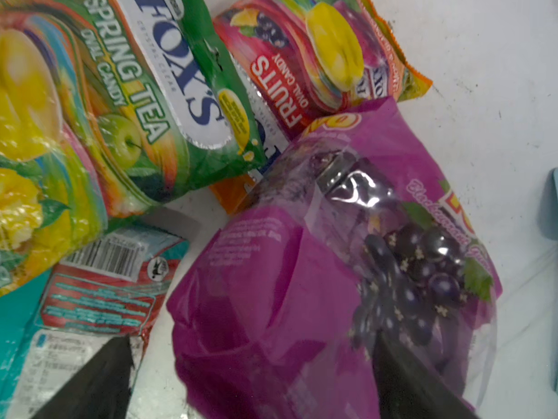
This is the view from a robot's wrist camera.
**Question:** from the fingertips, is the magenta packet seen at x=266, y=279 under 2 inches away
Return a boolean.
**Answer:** true

